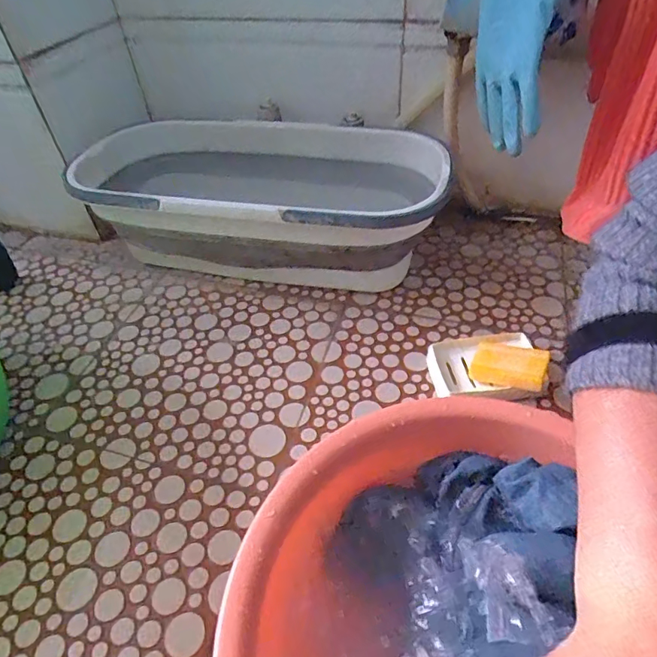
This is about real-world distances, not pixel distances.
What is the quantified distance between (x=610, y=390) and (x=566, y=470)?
0.462 ft

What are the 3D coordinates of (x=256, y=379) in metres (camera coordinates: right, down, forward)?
(-0.091, 0.065, 0.598)

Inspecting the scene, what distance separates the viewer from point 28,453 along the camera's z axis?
1.751ft

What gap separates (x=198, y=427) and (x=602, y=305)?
43.7cm

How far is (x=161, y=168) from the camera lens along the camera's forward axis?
0.776 meters

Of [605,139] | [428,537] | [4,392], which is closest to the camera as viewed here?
[428,537]

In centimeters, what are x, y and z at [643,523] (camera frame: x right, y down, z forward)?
(14.9, 9.2, 22.3)

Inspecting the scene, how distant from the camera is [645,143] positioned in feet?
1.589

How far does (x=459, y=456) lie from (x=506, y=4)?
0.425 meters

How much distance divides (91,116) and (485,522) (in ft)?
3.318

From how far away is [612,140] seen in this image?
508 millimetres

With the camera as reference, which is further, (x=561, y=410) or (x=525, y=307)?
(x=525, y=307)

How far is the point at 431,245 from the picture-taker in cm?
77.6

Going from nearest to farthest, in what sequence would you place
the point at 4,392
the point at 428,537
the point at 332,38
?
the point at 428,537 < the point at 4,392 < the point at 332,38

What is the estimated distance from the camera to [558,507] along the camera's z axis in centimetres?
35.6

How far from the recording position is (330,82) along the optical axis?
0.815m

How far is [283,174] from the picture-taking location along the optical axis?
0.772 meters

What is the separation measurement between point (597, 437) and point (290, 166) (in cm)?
63.5

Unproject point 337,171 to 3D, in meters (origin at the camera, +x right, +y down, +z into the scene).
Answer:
(0.014, -0.246, 0.739)

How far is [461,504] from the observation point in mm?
397

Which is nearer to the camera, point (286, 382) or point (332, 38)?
point (286, 382)

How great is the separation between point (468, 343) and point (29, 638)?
1.756ft

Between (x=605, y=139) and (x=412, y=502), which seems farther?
(x=605, y=139)
